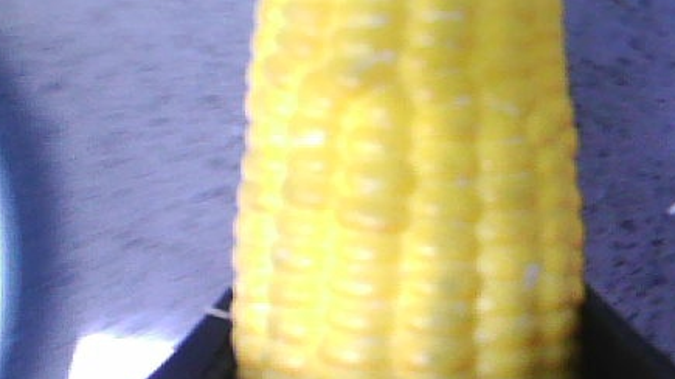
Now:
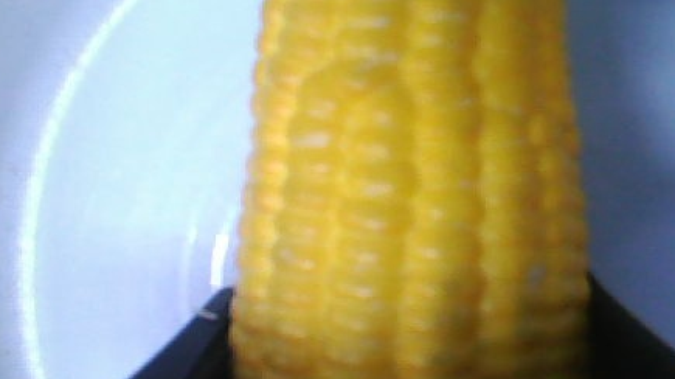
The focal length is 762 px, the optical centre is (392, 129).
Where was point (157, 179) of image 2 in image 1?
out of view
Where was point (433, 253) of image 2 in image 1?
moved
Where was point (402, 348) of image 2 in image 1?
moved
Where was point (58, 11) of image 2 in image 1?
out of view
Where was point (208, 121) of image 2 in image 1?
out of view
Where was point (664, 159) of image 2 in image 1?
out of view
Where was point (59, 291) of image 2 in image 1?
out of view
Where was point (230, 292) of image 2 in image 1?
on the gripper
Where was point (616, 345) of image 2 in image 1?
on the gripper
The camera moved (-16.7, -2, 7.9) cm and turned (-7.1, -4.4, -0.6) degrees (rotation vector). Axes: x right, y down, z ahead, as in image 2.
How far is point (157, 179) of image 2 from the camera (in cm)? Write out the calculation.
Match in image 1: out of view, so can't triangulate
Depth ≈ 15.0 cm
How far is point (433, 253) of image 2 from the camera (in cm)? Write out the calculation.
Match in image 1: it moved, so can't triangulate
Depth ≈ 8.7 cm
